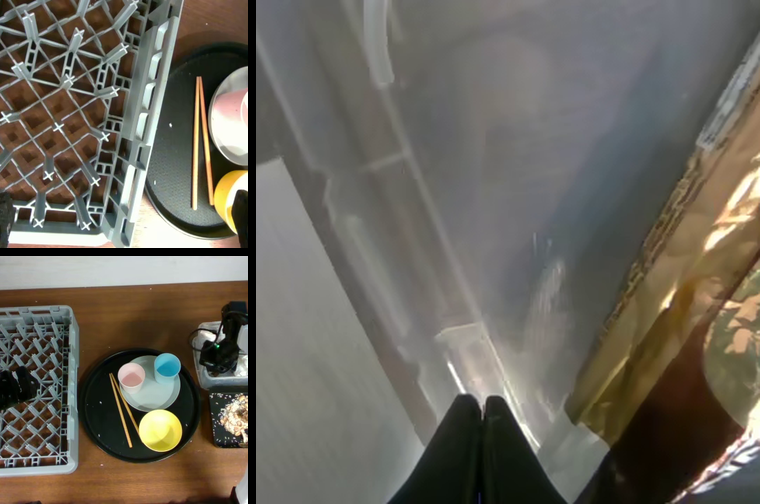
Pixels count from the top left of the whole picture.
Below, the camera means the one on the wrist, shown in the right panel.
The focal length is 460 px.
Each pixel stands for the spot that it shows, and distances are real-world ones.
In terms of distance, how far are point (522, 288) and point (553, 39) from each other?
0.056m

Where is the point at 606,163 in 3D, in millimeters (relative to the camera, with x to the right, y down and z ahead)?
(21, -19, 100)

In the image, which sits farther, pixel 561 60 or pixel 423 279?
pixel 423 279

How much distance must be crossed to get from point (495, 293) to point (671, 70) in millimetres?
62

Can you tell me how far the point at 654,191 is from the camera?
10.3 cm

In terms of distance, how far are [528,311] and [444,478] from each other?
0.058 metres

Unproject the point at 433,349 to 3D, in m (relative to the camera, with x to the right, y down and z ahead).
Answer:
(-0.020, 0.026, 0.119)

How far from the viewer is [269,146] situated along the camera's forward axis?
99mm

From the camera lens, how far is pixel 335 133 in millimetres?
98

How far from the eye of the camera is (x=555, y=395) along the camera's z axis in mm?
123

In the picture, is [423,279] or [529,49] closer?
[529,49]

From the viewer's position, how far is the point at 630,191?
0.103m

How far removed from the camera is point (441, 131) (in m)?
0.098

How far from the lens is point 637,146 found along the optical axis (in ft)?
0.325

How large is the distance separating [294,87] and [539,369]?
0.089m

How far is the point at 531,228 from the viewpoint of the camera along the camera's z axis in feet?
0.348

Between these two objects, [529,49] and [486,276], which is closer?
[529,49]
